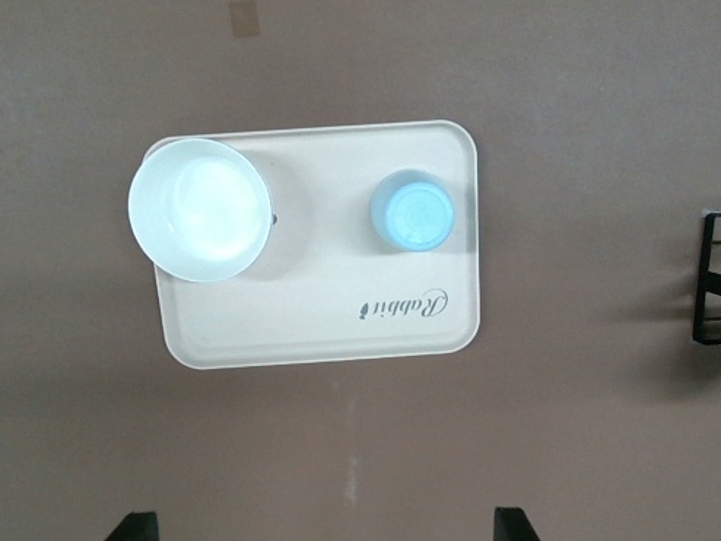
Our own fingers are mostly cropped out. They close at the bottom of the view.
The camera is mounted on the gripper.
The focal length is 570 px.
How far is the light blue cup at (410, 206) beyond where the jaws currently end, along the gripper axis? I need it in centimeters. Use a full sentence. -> Moving straight along its axis, the tool tip reaches the level of the light blue cup at (410, 206) after 29 centimeters.
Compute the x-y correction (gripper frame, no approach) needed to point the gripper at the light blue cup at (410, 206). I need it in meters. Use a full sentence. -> To line the gripper up with the light blue cup at (410, 206) in its own frame, it should move 0.05 meters right and 0.12 meters up.
